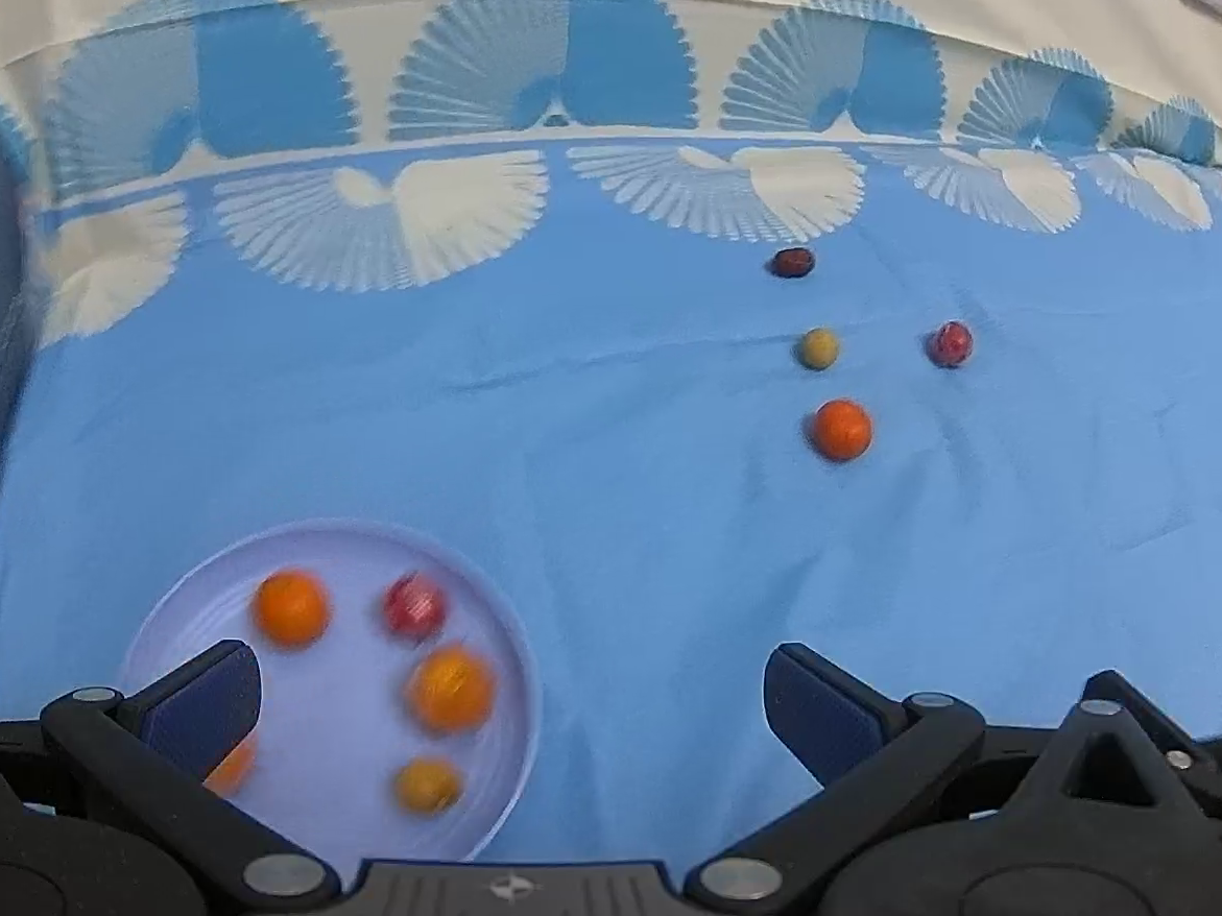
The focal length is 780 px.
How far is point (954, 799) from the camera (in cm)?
8.0
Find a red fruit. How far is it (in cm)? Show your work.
Pixel: (415, 609)
Opposite edges: (391, 632), (437, 587)
Apparent size = √((437 − 391)² + (632 − 587)²) = 64 px
Real size ≈ 3.1 cm
Distance from the camera = focal length × real size ÷ apparent size = 780 × 3.1 ÷ 64 = 37.8 cm
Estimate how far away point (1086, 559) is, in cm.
38.5
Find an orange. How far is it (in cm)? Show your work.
Pixel: (288, 604)
Opposite edges: (274, 574), (309, 644)
Apparent size = √((309 − 274)² + (644 − 574)²) = 78 px
Real size ≈ 3.8 cm
Distance from the camera = focal length × real size ÷ apparent size = 780 × 3.8 ÷ 78 = 38.0 cm
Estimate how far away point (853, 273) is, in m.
0.552
